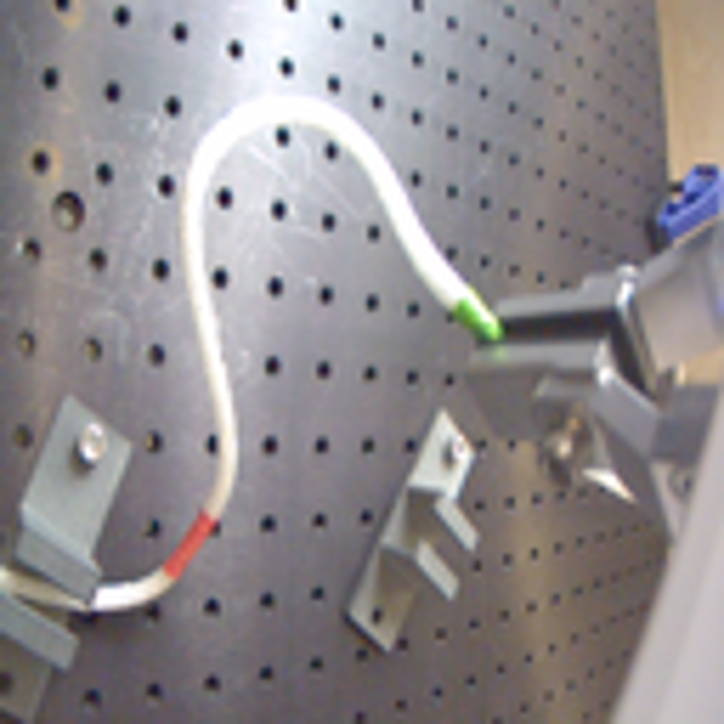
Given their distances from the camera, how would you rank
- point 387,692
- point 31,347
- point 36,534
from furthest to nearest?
point 387,692 > point 31,347 > point 36,534

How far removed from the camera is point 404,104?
0.286 meters

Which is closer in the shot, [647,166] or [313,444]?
[313,444]

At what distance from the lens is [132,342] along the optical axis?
0.209 metres

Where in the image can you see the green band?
[489, 325]

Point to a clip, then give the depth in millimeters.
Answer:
(70, 483), 187 millimeters

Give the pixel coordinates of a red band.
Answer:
[189,545]

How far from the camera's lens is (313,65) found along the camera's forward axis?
0.256 m

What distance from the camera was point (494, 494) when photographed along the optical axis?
322 millimetres

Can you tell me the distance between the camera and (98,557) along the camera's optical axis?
199 mm

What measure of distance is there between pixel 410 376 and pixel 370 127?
0.306ft

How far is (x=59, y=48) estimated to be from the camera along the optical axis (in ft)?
0.625

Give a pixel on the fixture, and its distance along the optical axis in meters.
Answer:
[427, 534], 0.276 meters

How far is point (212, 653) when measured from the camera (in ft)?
0.738

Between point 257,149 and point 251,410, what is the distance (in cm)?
8.1

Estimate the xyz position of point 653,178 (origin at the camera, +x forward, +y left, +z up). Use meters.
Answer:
(0.440, -0.234, 0.116)

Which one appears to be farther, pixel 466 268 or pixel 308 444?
pixel 466 268

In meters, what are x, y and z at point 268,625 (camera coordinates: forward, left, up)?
(0.240, 0.042, -0.082)

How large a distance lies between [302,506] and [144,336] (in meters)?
0.086

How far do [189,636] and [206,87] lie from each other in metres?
0.166

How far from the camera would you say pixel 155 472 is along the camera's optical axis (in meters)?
0.213
